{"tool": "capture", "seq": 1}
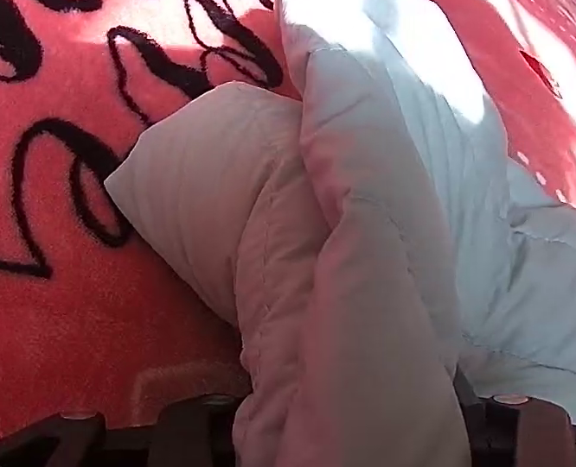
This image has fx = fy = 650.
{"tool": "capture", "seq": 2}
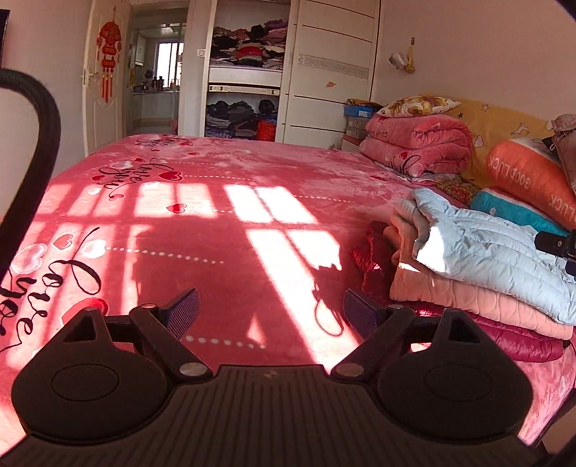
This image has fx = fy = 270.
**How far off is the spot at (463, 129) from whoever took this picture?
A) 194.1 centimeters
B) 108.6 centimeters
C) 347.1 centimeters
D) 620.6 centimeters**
B

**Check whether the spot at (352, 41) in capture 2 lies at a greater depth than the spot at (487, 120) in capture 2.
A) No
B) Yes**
B

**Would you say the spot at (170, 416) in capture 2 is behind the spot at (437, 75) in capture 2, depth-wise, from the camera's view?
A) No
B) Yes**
A

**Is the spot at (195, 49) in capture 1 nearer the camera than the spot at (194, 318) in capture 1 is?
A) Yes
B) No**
B

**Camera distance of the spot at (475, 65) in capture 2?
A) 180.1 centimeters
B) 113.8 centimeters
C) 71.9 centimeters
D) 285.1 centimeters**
B

